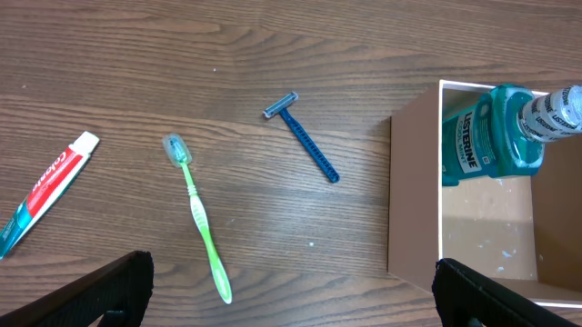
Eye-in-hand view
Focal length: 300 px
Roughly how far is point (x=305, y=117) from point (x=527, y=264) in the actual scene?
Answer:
315 mm
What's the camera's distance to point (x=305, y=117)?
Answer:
350 mm
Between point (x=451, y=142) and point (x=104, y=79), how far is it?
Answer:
377 mm
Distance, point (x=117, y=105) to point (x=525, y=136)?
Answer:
388 mm
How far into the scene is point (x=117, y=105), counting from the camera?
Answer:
330 mm
